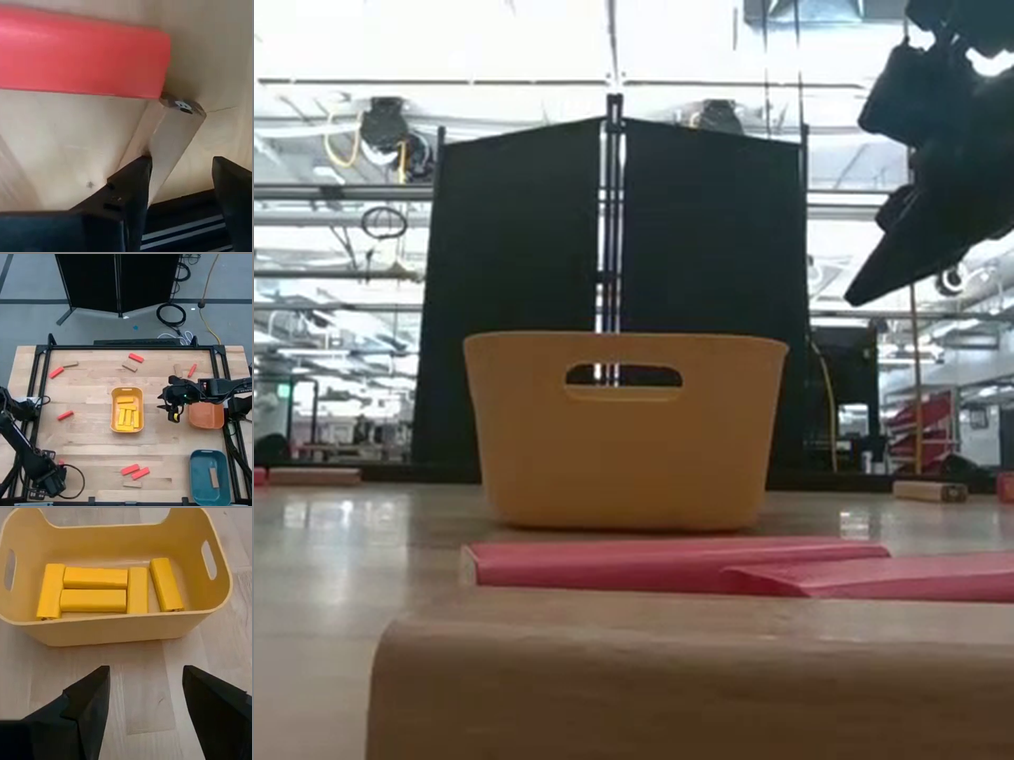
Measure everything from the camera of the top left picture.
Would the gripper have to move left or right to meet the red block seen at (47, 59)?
Should be left.
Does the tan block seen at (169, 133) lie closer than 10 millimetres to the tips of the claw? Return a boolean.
False
